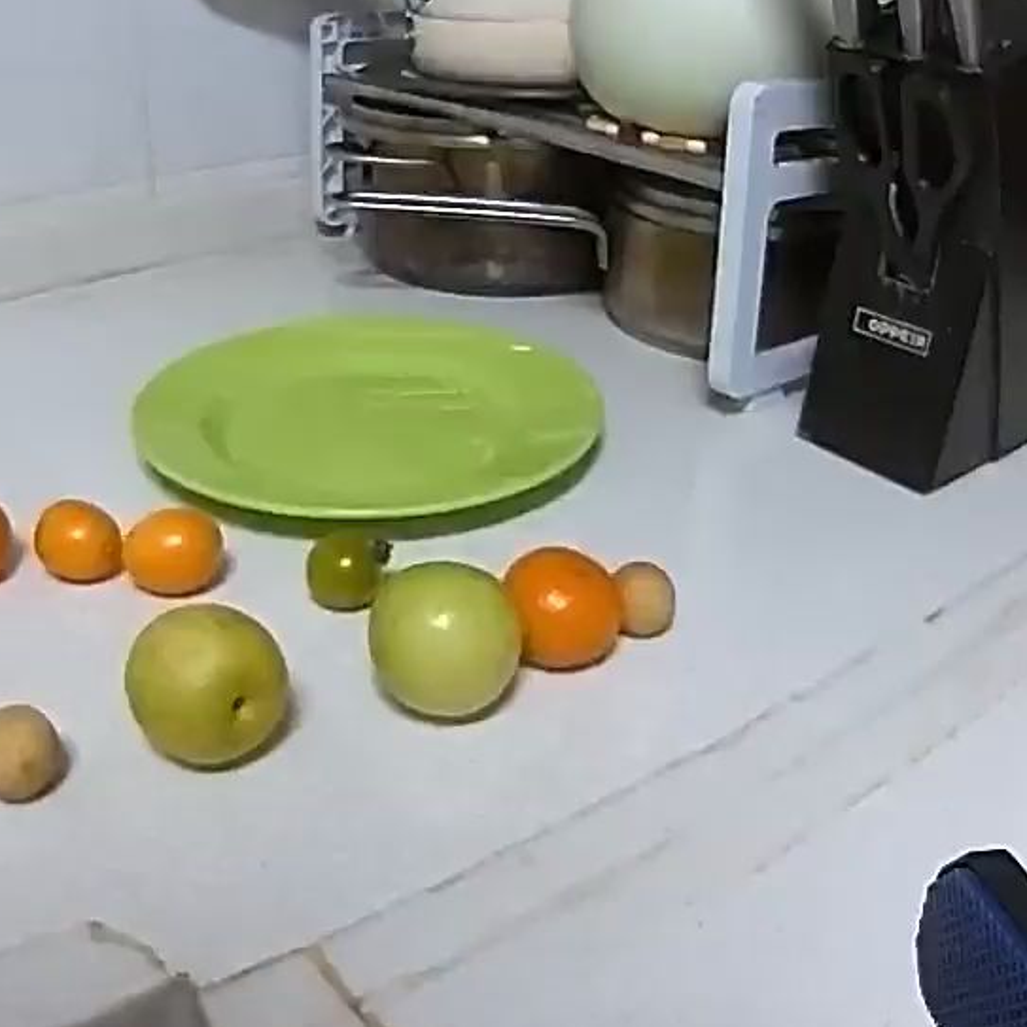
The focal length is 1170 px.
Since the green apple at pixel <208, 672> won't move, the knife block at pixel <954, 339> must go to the left in the image to meet it.
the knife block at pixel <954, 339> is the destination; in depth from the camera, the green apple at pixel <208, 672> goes farther
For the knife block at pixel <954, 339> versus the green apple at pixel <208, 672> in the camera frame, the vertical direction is up.
